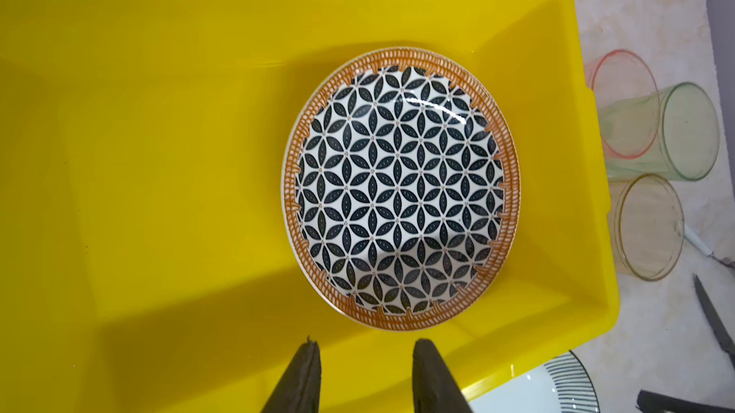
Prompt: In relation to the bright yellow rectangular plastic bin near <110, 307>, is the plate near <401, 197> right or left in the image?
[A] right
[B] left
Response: [A] right

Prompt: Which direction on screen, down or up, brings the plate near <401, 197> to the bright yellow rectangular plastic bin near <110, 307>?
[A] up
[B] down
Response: [B] down

